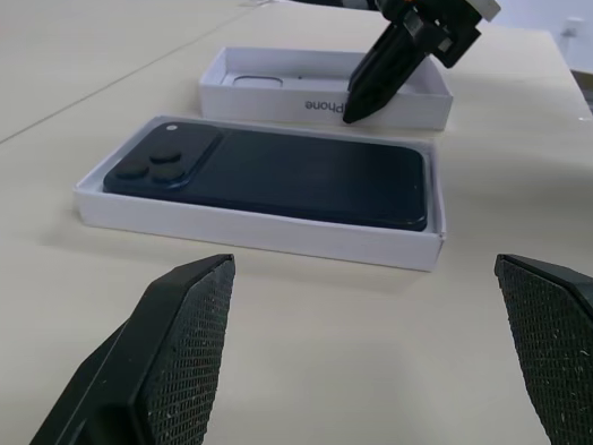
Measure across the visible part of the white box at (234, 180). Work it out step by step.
Actual size ≈ 17.4 cm
Endpoints: (100, 164), (442, 207)
Size in pixels = sqrt((442 - 100)^2 + (207 - 164)^2) = 345 px
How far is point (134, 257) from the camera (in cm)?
20.5
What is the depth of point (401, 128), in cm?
32.9
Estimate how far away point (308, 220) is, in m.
0.198
